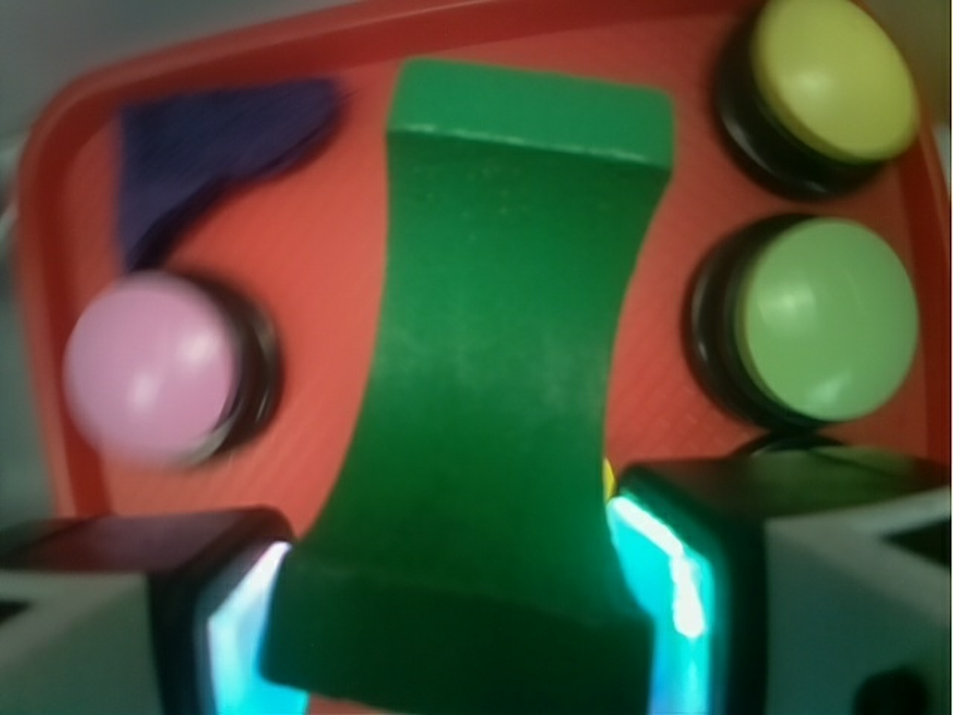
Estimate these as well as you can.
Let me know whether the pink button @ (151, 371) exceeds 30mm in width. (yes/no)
yes
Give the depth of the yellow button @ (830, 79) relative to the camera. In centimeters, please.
It's roughly 16.2cm from the lens.
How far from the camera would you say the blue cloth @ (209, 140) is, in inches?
7.9in, roughly.
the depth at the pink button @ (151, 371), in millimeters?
The depth is 183mm.
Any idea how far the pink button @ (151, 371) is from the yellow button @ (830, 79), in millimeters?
The distance is about 275mm.
